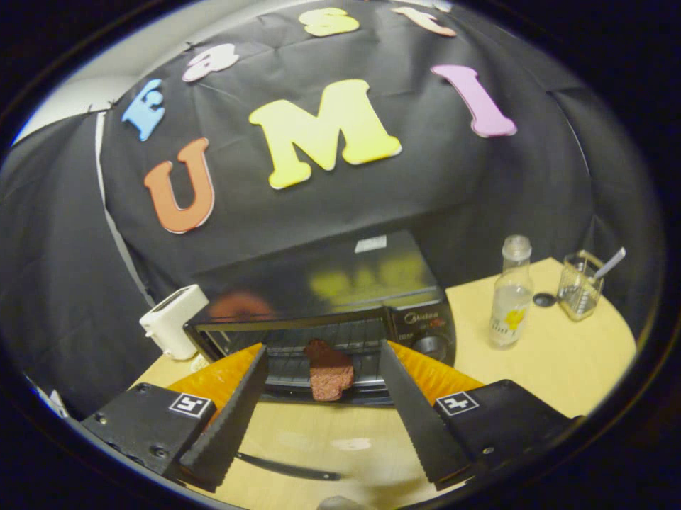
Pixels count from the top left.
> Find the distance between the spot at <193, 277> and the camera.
69 centimeters
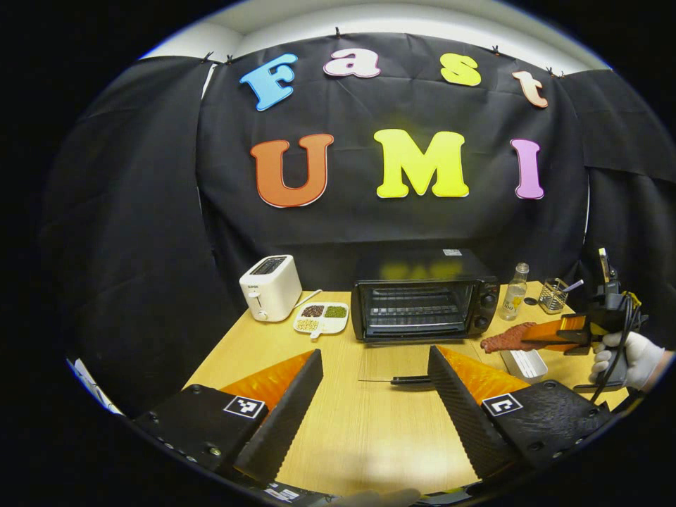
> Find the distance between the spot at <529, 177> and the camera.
58 centimeters
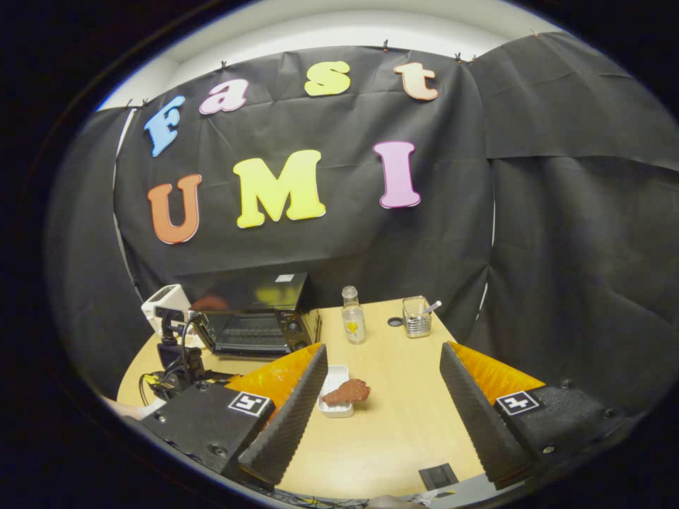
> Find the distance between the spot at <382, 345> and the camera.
58 centimeters
